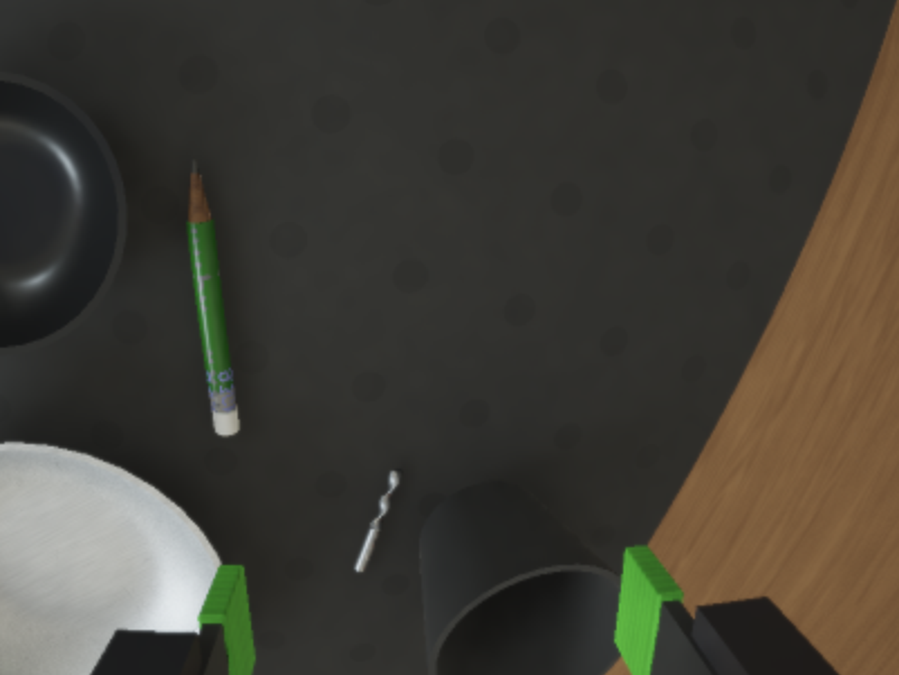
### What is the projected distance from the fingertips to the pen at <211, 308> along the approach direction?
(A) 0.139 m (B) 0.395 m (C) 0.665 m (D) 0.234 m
A

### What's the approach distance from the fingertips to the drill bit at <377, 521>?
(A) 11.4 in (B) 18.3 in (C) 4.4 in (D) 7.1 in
D

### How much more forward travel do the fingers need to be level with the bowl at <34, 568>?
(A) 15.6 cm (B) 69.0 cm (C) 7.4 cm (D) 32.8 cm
A

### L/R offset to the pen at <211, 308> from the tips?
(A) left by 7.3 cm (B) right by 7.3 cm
A

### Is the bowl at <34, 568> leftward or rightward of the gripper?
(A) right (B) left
B

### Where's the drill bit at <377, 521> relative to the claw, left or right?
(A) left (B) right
A

